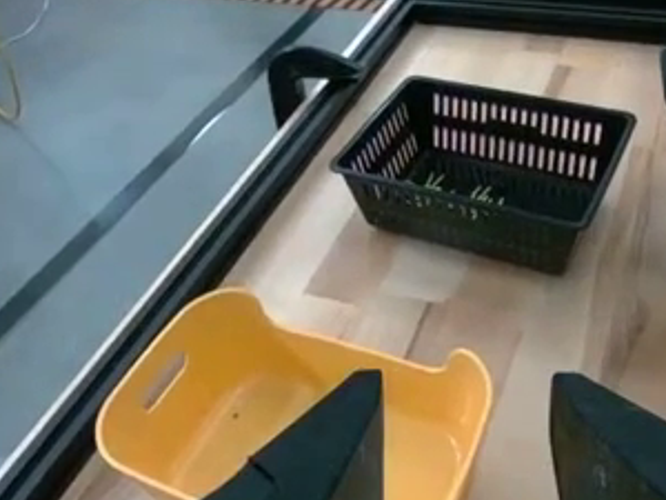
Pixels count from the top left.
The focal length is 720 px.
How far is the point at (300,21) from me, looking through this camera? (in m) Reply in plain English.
About 2.56 metres from the camera.
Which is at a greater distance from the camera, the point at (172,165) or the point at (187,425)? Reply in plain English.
The point at (172,165), I'd say.
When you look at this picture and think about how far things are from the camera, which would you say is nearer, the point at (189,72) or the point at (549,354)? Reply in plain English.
Going with the point at (549,354).
